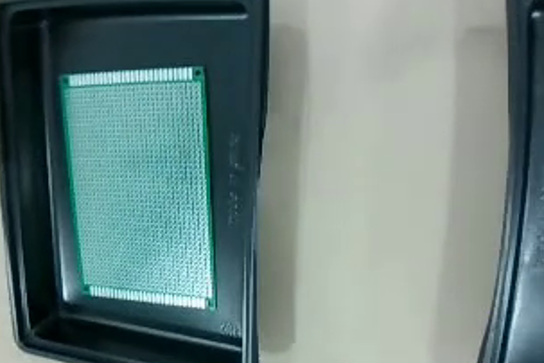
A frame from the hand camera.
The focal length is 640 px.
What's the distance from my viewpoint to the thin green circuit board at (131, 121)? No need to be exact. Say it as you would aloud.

Thirty-one centimetres.

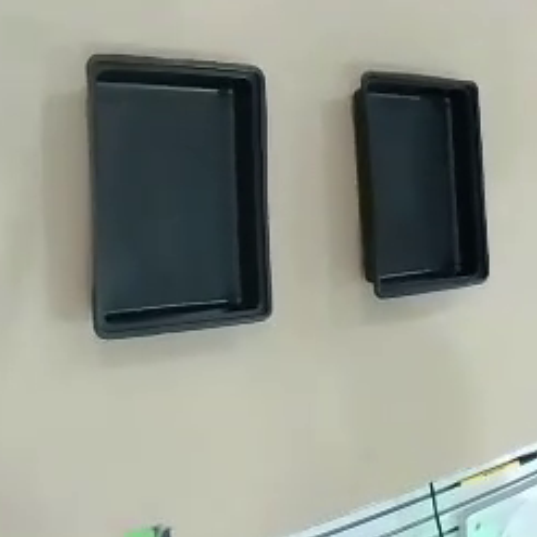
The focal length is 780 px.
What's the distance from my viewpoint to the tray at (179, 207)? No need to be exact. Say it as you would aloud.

Fifty-six centimetres.

